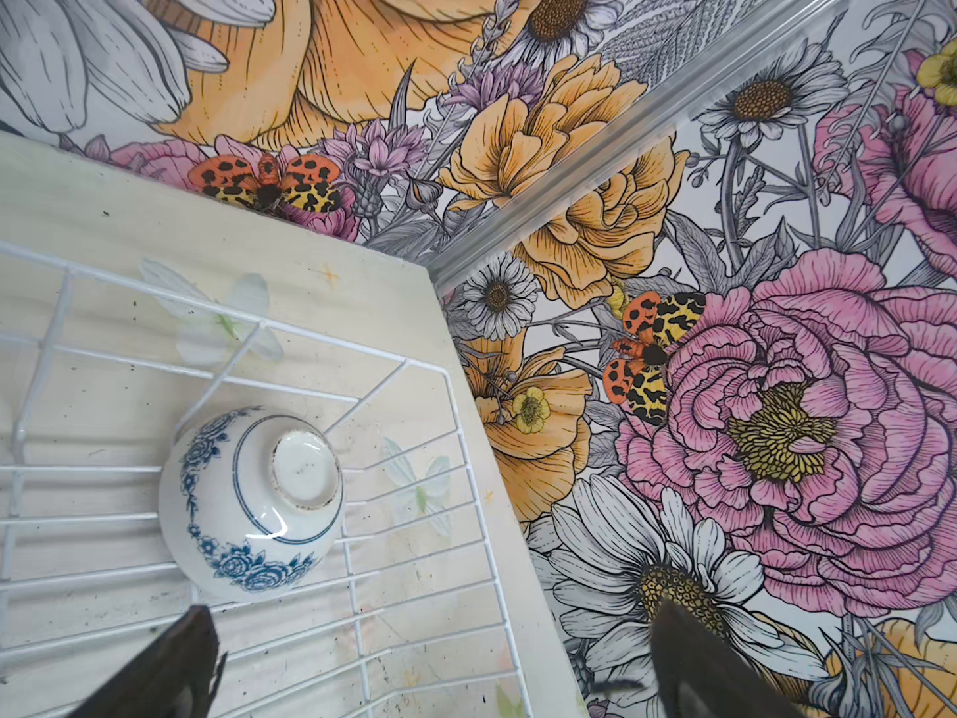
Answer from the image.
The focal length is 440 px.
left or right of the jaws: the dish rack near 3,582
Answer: Left.
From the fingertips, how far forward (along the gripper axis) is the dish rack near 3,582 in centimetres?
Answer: 8.0 cm.
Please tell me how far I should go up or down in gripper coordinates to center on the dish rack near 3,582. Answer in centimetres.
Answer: 7.7 cm down.
